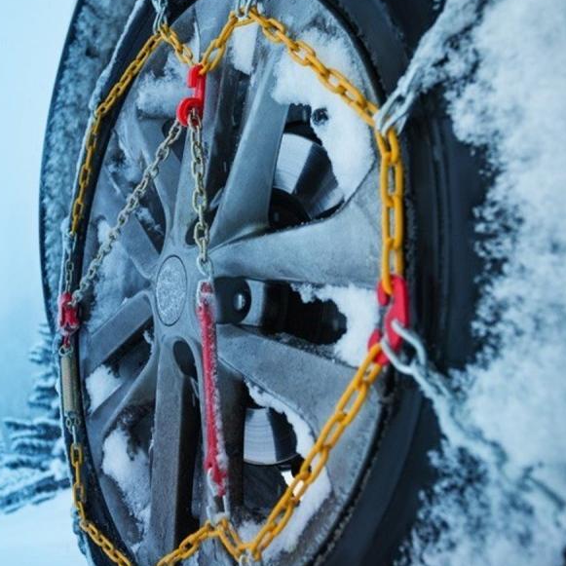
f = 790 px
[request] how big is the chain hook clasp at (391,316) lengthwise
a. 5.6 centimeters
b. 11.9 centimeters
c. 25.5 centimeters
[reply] a. 5.6 centimeters
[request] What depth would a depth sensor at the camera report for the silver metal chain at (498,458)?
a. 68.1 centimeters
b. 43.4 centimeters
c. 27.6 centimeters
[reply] b. 43.4 centimeters
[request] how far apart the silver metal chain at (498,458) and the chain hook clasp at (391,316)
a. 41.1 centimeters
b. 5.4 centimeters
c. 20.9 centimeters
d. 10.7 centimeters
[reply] d. 10.7 centimeters
